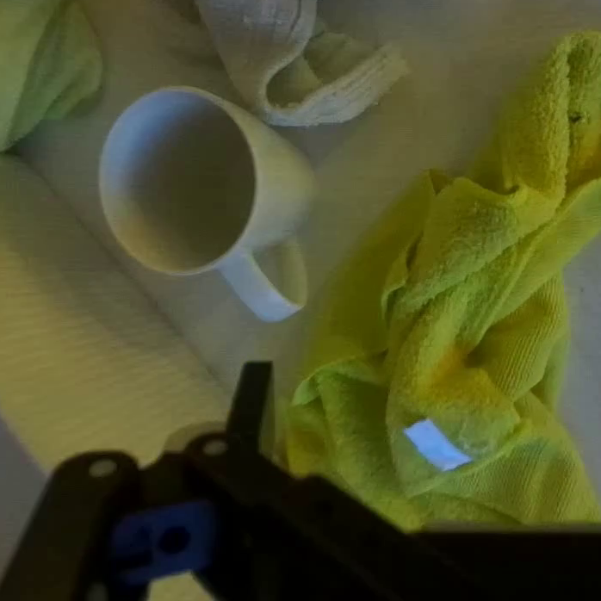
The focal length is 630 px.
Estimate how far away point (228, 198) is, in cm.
35.0
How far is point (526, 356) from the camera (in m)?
0.308
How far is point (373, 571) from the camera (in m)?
0.079
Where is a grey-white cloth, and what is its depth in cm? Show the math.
Location: (312, 75)
Edges: (219, 53), (399, 53)
Apparent size = 399 - 219 = 180 px
Real size ≈ 9.3 cm
Distance = focal length · real size / apparent size = 630 · 9.3 / 180 = 32.5 cm
